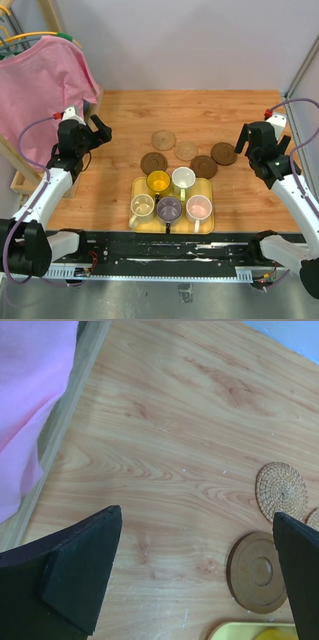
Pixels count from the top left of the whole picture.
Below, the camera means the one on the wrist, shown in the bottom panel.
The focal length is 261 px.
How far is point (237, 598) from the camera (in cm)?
33.8
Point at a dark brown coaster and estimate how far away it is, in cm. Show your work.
Pixel: (256, 571)
Edge pixels: (244, 535), (263, 613)
Apparent size = √((263 - 244)² + (613 - 535)²) = 80 px
True size ≈ 10.7 cm
Distance = focal length × true size / apparent size = 261 × 10.7 / 80 = 34.9 cm
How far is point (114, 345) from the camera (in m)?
0.348
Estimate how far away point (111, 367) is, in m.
0.340
